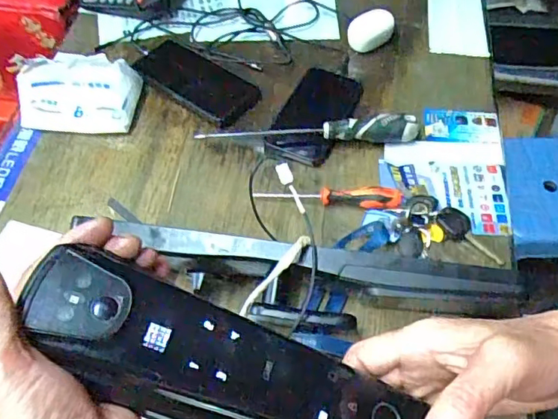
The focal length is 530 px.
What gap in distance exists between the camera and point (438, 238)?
0.551 metres

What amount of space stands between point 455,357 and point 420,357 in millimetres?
21

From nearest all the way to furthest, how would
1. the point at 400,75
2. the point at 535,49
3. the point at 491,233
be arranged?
the point at 491,233 → the point at 400,75 → the point at 535,49

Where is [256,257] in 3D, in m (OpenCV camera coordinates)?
(-0.020, 0.042, 0.465)

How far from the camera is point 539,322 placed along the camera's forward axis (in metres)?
0.296

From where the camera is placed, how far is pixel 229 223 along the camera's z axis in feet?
1.908

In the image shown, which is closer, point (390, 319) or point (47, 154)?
point (390, 319)

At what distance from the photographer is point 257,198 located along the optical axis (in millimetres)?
587

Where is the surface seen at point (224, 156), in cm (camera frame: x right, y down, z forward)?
(-6.6, -6.3, 63.5)

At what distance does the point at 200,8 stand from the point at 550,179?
731 millimetres

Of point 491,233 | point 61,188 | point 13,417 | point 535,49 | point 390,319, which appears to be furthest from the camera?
point 535,49

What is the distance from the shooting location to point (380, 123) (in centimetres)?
60.4

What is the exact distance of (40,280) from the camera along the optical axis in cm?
26.4

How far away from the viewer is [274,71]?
0.709 m

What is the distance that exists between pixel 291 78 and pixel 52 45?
40.6 centimetres

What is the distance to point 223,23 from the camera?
0.779 metres

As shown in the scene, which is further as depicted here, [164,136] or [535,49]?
[535,49]

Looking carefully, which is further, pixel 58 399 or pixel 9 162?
pixel 9 162

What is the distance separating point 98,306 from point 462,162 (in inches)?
18.78

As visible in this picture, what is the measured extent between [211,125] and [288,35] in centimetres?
18.6

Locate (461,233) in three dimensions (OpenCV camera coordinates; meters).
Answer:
(0.190, 0.025, 0.550)

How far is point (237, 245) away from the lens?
1.533 feet

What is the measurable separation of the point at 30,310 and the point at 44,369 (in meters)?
0.031
